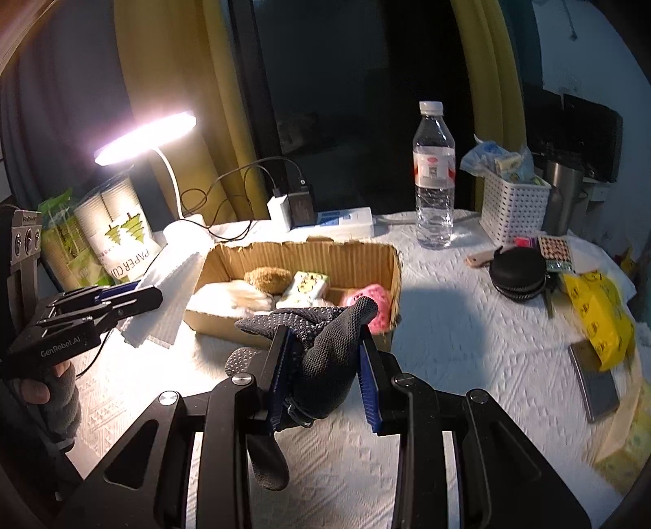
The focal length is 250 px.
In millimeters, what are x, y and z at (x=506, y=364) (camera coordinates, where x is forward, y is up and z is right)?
(194, -103, 193)

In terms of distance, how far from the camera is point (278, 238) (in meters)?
0.443

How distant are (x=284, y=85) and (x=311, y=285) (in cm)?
68.8

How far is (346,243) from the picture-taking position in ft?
0.982

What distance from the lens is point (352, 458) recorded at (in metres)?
0.165

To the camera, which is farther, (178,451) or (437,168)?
(437,168)

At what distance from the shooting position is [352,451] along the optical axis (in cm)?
17.0

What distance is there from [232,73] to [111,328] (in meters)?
0.582

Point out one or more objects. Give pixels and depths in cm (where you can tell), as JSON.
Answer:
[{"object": "sponge", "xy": [268, 279], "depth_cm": 29.3}, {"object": "water bottle", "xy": [434, 178]}, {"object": "cardboard box", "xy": [301, 260], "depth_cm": 32.9}, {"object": "pink toy", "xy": [383, 311]}, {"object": "power strip", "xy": [346, 221], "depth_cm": 43.4}]

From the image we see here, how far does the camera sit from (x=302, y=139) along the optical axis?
0.757 m

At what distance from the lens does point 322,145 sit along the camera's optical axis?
2.524 ft

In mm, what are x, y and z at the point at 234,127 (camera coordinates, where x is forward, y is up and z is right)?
(510, 331, -209)

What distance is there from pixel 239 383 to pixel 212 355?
0.798ft

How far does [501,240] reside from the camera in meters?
0.333

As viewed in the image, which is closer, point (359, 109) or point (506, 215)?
point (506, 215)

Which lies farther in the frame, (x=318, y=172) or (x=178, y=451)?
(x=318, y=172)

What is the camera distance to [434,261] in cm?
34.9

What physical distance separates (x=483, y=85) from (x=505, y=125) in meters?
0.171
